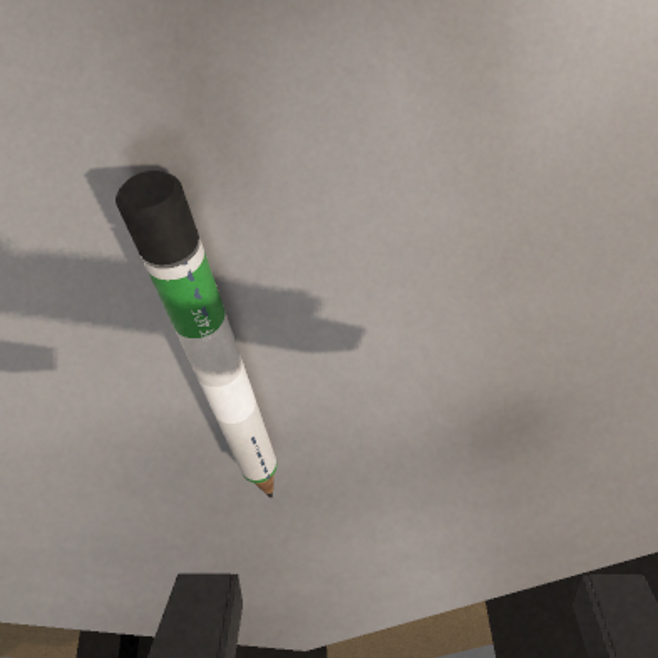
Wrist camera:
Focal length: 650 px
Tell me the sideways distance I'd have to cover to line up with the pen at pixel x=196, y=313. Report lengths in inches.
left 1.6 inches
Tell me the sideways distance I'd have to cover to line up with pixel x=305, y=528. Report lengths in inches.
left 1.1 inches
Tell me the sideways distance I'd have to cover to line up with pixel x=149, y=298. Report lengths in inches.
left 2.0 inches
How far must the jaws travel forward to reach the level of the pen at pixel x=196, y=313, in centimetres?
3.1 centimetres
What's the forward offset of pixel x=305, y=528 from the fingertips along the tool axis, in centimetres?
9.2 centimetres
